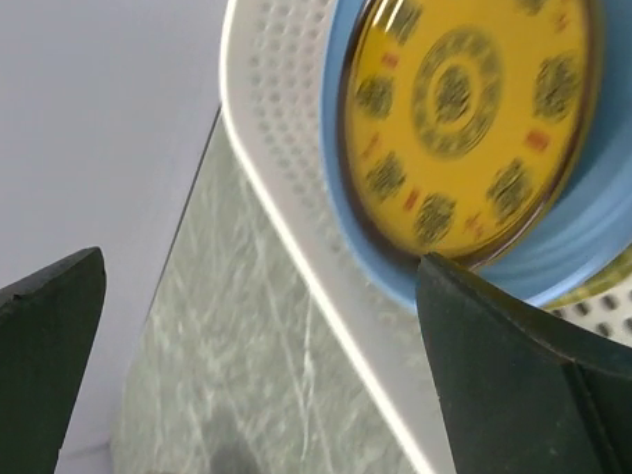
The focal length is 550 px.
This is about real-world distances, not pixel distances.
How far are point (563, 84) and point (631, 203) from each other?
52 millimetres

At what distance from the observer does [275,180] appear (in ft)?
1.02

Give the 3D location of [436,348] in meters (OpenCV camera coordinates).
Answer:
(0.029, 0.026, 0.135)

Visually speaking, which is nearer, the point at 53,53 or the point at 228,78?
the point at 228,78

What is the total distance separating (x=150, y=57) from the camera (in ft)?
1.64

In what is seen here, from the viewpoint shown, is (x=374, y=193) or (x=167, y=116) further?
(x=167, y=116)

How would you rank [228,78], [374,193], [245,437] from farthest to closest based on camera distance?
[245,437] > [228,78] > [374,193]

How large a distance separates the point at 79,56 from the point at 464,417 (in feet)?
1.55

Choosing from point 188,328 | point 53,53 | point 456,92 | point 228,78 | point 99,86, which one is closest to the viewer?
point 456,92

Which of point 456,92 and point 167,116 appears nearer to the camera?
point 456,92

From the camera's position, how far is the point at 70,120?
0.51 meters

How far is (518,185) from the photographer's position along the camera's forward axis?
206 mm

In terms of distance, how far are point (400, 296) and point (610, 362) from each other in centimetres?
15.8

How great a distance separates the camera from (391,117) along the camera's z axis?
0.27 m

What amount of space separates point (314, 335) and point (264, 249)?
9.9cm

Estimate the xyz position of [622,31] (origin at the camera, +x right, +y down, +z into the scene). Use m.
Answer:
(0.095, -0.064, 0.170)

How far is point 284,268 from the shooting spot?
0.46 metres

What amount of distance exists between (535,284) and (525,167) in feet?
0.14

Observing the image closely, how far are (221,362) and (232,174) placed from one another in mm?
199

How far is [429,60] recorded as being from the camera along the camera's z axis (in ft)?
0.81

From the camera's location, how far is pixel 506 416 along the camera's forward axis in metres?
0.10

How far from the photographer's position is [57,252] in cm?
64.3

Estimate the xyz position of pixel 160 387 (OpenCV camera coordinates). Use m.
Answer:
(-0.217, 0.207, 0.758)
